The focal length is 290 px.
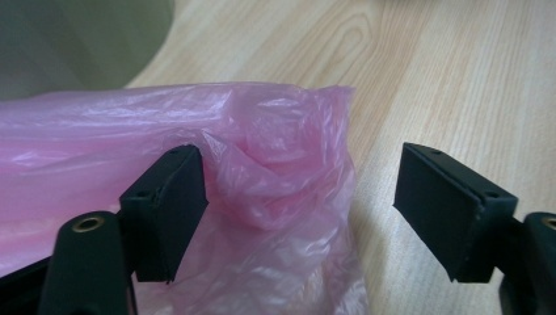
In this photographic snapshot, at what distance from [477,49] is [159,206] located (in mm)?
183

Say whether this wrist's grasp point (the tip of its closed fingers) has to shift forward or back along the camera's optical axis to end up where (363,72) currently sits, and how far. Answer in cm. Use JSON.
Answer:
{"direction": "forward", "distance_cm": 3.4}

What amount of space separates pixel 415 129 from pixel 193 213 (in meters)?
0.106

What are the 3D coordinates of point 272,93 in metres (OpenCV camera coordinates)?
(-0.002, -0.025, 0.110)

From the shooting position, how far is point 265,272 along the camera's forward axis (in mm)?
85

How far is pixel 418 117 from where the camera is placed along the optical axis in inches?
5.39

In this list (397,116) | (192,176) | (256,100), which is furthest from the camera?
(397,116)

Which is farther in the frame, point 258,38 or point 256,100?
point 258,38

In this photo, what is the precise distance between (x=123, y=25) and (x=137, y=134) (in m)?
0.060

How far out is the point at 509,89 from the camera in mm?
147

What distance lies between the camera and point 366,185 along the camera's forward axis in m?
0.120

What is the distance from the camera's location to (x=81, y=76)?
0.110m

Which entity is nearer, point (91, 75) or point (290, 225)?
point (290, 225)

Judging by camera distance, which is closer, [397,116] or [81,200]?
[81,200]

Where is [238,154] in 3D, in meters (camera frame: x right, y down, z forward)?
(-0.013, -0.001, 0.095)

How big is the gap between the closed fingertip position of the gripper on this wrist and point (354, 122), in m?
0.041

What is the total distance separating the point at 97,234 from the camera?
61 millimetres

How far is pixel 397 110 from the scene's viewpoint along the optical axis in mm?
138

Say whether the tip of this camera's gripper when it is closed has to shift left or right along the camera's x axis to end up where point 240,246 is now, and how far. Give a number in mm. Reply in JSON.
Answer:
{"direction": "left", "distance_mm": 21}

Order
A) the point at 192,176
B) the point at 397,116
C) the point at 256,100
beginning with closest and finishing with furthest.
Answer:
the point at 192,176 → the point at 256,100 → the point at 397,116

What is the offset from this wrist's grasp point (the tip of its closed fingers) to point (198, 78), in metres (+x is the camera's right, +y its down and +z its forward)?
(-0.049, -0.047, 0.028)

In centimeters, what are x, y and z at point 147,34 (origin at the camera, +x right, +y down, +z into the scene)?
(-6.5, -6.1, 14.0)

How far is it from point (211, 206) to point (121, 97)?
53mm

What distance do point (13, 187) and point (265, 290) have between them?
87 mm

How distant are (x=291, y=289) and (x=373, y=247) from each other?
0.138ft

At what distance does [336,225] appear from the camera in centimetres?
9.1

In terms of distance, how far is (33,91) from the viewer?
3.97 inches
